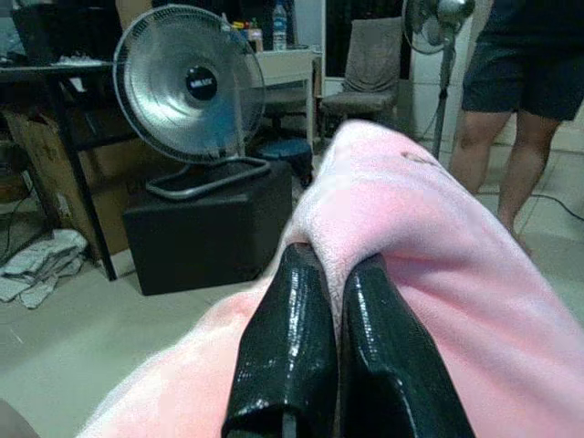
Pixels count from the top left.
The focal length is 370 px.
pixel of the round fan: (x=191, y=84)
